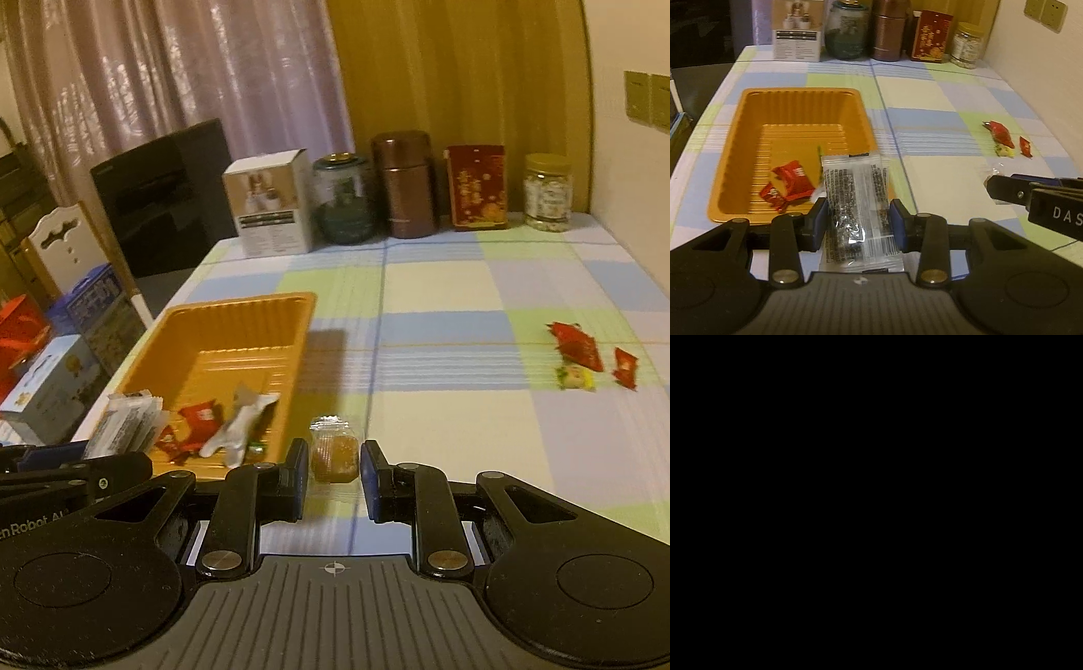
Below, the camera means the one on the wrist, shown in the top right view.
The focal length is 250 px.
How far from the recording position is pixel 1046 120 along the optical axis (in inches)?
23.89

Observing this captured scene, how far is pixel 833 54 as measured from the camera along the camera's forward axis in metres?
0.667

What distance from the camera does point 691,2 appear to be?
1.798ft

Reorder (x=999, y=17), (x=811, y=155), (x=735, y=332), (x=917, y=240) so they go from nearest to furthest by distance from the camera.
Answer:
(x=735, y=332), (x=917, y=240), (x=811, y=155), (x=999, y=17)

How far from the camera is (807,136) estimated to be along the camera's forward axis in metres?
0.437

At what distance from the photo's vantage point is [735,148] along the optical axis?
0.313 metres

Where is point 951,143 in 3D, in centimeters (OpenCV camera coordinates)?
(14.8, -4.4, 48.5)

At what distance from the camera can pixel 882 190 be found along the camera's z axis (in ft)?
0.525

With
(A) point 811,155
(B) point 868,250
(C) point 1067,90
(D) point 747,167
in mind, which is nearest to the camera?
(B) point 868,250

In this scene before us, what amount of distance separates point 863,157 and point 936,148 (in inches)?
12.71

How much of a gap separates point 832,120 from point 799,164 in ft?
0.470

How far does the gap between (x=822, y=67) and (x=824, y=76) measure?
0.055m

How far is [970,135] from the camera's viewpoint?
1.683ft

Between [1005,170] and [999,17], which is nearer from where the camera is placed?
[1005,170]

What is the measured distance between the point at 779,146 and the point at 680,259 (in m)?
0.374

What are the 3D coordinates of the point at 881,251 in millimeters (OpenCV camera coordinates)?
(4, 49, 142)

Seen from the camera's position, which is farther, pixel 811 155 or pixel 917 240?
pixel 811 155

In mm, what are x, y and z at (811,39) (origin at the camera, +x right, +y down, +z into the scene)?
(-168, -334, 592)

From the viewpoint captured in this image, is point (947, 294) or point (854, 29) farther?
point (854, 29)

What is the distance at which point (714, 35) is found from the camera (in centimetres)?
66.9

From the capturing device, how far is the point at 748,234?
85 mm

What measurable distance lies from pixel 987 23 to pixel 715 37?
0.989 metres

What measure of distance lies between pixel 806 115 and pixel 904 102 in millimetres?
232
